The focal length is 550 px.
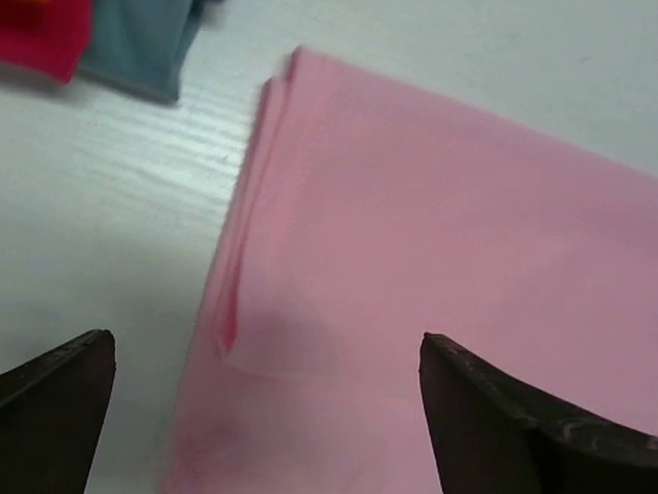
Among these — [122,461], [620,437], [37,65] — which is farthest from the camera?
[122,461]

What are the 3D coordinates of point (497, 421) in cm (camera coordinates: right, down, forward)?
(2.9, 3.0, 9.5)

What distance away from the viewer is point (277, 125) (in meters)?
0.23

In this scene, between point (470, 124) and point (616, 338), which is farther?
point (616, 338)

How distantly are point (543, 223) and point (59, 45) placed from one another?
211mm

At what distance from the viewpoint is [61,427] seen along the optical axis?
0.359 ft

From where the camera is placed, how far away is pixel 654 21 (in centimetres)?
27.1

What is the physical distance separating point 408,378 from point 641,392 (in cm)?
12.6

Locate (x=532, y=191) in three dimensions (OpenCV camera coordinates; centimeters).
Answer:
(9.2, -2.5, 26.0)

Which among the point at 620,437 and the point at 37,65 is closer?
the point at 620,437

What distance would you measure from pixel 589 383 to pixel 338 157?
0.546 feet

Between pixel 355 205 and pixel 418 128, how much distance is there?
43mm

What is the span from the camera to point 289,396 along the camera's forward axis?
234mm

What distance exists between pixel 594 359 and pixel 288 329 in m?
0.15

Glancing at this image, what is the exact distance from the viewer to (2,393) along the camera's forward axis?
92 mm

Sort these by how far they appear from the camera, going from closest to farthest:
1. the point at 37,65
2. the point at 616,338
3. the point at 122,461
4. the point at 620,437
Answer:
the point at 620,437
the point at 37,65
the point at 122,461
the point at 616,338

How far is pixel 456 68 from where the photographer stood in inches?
9.70

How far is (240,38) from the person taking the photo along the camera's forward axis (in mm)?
221

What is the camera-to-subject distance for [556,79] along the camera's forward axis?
0.851 feet

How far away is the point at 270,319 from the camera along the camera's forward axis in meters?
0.23

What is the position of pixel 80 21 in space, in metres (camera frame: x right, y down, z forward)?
(-0.077, -0.070, 0.168)

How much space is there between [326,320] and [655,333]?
17.0cm
